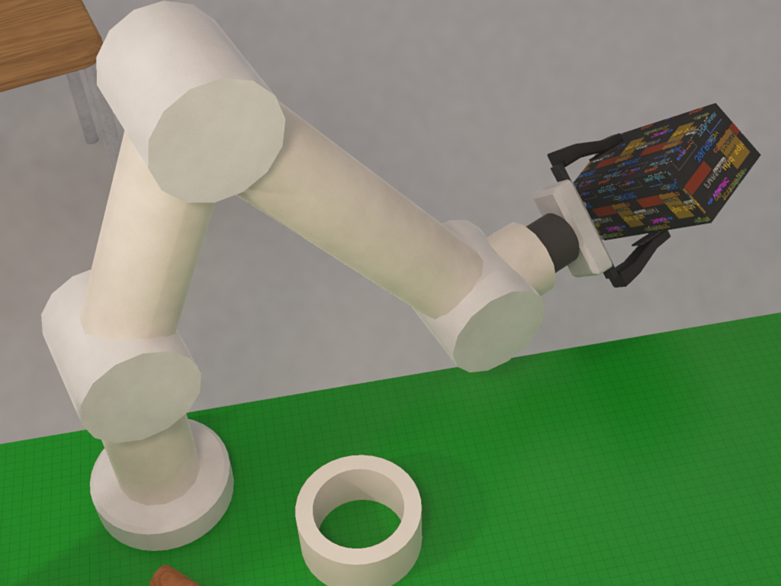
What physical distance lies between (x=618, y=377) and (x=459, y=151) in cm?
125.3

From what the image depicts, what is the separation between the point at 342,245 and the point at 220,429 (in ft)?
0.96

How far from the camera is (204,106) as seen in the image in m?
0.64

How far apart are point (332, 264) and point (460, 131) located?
46.6cm

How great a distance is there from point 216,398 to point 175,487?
0.91m

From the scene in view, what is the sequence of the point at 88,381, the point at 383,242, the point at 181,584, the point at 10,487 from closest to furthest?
the point at 88,381
the point at 383,242
the point at 181,584
the point at 10,487

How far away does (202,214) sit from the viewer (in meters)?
0.72

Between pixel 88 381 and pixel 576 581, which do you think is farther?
pixel 576 581

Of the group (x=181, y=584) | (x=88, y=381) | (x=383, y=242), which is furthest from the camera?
(x=181, y=584)

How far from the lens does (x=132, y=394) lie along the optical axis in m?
0.78

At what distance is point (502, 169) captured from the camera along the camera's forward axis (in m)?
2.18

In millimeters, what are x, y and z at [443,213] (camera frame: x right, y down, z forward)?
(104, -156, 2095)

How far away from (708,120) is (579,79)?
1.48 m

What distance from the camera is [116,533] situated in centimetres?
90.9

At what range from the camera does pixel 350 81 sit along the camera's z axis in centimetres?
240.2

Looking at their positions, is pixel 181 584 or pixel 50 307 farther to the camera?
pixel 181 584

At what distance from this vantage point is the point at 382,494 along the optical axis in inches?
36.56

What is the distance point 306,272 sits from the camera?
1.99m

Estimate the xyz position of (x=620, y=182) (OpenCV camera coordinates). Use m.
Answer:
(0.211, -0.101, 0.983)

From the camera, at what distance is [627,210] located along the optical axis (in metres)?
1.01

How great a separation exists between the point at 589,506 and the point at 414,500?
16.1 cm

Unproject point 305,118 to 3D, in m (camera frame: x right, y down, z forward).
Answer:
(-0.184, -0.377, 2.314)
